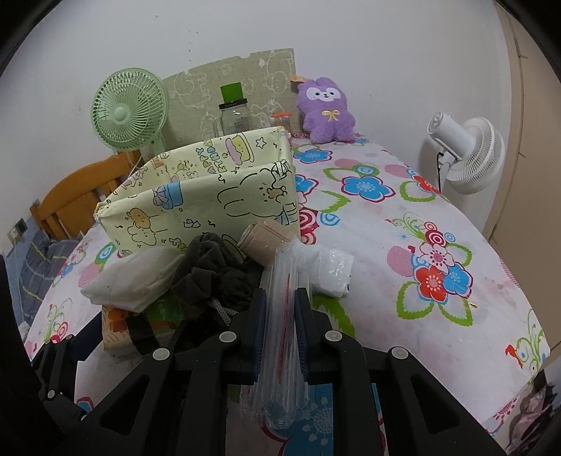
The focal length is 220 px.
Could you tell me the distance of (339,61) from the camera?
0.46m

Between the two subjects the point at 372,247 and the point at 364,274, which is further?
the point at 372,247

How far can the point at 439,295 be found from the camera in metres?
0.14

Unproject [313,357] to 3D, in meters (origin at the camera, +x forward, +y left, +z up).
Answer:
(0.070, -0.013, -0.043)

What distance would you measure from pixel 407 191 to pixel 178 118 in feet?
2.13

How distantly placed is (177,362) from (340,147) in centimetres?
49.8

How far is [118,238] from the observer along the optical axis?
17.2cm

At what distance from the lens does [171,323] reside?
0.13 metres

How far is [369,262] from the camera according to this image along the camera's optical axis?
0.19 m

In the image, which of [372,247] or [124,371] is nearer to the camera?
[124,371]

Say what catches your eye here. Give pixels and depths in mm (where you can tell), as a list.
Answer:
- white fan (466, 154)
- dark cloth (210, 270): 141 mm
- white plastic roll (329, 270): 164 mm
- purple plush (325, 108): 451 mm
- clear plastic bag (280, 336)

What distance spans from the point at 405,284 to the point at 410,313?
2.9 cm

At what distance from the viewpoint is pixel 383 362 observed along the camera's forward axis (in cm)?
6.4

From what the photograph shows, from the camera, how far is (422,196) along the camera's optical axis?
10.19 inches

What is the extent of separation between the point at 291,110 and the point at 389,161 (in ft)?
1.16

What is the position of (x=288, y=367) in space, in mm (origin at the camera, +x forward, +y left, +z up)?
(94, -5, -63)

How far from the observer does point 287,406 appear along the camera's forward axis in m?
0.08

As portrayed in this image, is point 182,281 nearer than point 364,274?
Yes
